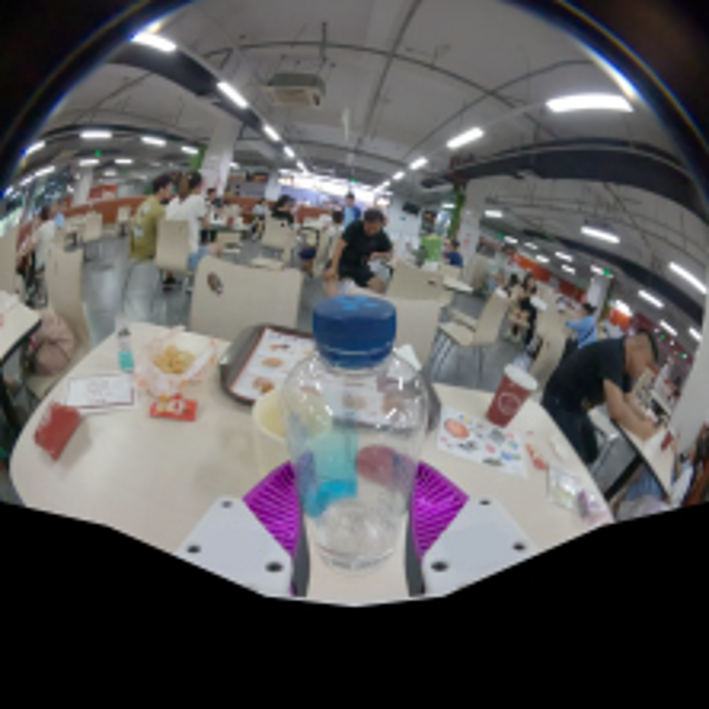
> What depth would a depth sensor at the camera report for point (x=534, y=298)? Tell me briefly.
3.64m from the camera.
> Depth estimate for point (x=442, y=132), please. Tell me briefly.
Estimated at 3.86m.
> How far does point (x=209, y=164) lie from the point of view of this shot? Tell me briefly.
Roughly 4.92m from the viewpoint.
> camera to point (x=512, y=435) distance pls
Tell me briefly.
About 0.55m.
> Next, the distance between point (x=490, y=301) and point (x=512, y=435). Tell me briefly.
approx 1.48m
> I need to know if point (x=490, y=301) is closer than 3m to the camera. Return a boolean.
True
